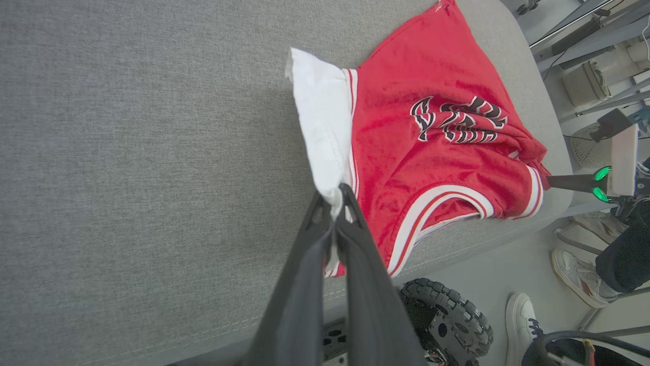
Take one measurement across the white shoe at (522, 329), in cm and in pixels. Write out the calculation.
Actual size ~ 10.5 cm
Opposite edges: (506, 329), (541, 329)
Size in pixels = 541 - 506 = 35 px
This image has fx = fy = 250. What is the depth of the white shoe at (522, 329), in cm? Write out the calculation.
Distance = focal length * actual size / size in pixels = 250 * 10.5 / 35 = 75.0 cm
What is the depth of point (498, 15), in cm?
48.7
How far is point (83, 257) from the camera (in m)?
0.134
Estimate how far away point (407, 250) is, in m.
0.225
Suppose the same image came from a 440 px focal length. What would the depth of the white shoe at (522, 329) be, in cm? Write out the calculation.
Distance = focal length * actual size / size in pixels = 440 * 10.5 / 35 = 132.0 cm
